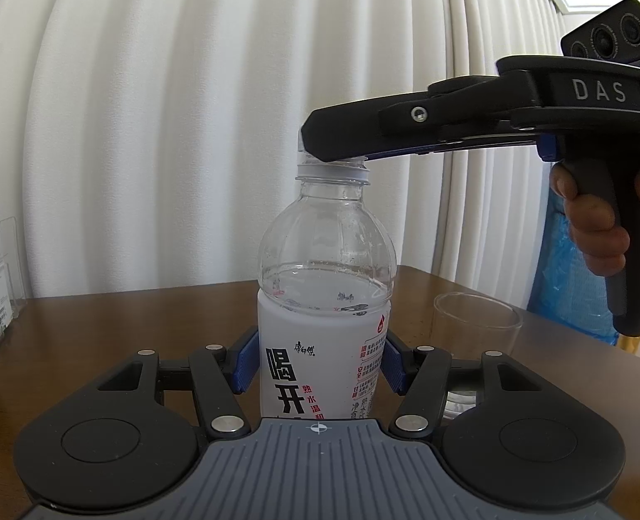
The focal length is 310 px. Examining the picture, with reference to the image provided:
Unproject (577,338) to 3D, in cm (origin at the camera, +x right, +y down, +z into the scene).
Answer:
(43.8, 12.9, 38.0)

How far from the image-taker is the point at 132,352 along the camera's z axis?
27.4 centimetres

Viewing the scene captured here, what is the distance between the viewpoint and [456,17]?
572mm

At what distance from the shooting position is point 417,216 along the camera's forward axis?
679 millimetres

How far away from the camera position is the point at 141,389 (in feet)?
0.233

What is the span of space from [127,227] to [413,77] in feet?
2.204

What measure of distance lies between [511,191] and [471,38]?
455 mm

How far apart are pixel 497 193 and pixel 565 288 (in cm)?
54.3

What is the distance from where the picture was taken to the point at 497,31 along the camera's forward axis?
0.633 metres

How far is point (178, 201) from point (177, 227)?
0.043 m

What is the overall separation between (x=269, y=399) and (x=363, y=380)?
0.042 meters

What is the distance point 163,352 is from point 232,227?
287 mm

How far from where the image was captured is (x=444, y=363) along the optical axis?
0.088 meters

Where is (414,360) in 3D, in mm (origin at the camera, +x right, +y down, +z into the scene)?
(34, 36, 104)

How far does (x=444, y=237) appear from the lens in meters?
0.693

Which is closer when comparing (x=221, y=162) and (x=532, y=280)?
(x=221, y=162)

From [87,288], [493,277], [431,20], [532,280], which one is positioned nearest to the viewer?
[87,288]

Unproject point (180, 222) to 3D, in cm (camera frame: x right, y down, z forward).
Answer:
(-23.1, -6.3, 47.9)

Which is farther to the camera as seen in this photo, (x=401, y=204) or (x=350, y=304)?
(x=401, y=204)

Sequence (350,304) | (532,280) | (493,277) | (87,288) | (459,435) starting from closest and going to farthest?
(459,435), (350,304), (87,288), (493,277), (532,280)

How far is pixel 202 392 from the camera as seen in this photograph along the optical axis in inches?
2.89

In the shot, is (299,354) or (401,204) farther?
(401,204)

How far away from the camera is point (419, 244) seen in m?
0.696
